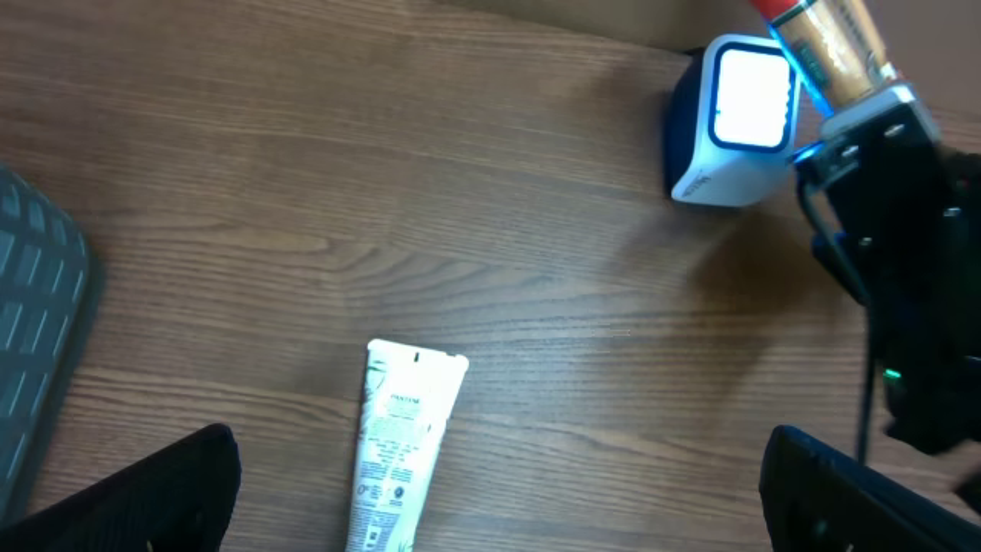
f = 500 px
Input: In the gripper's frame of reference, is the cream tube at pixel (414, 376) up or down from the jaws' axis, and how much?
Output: down: 0.156 m
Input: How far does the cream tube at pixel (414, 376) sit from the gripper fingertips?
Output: approx. 0.283 m
